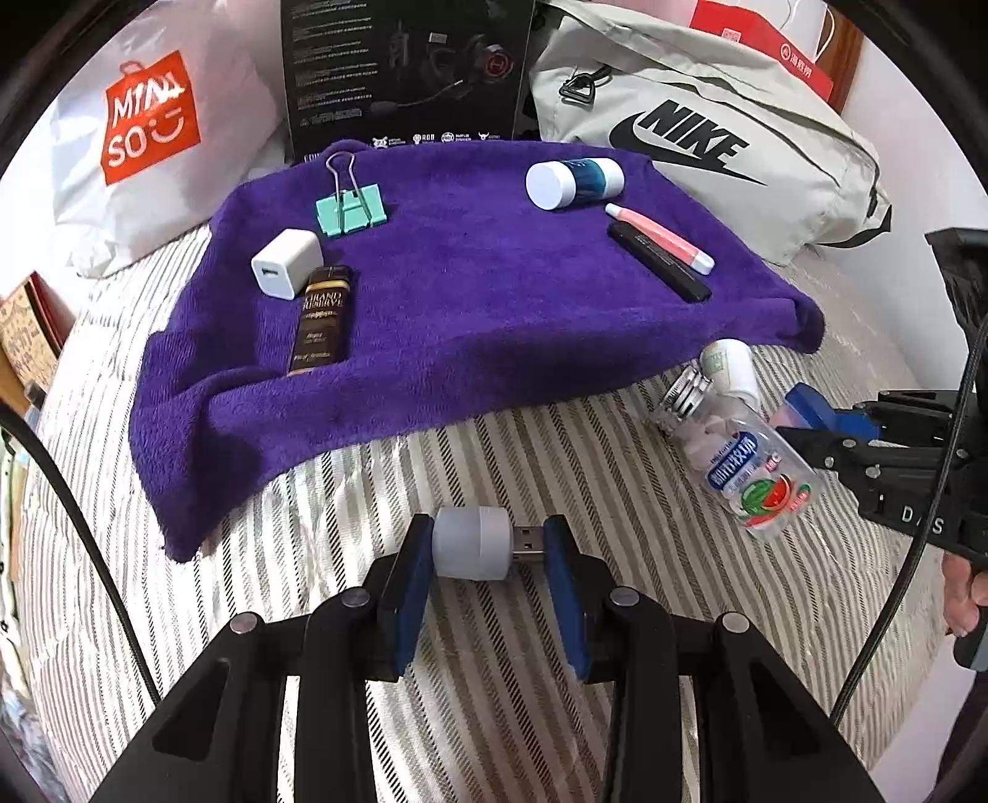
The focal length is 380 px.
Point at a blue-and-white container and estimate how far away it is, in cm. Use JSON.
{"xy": [572, 183], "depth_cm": 21.2}
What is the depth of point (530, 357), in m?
0.132
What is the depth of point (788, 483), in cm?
11.5
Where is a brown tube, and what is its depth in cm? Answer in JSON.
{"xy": [323, 328], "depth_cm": 15.0}
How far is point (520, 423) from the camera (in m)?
0.153
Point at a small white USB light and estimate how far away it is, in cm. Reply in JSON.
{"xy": [476, 542], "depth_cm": 10.4}
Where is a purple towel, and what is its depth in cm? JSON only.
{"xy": [470, 309], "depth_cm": 17.6}
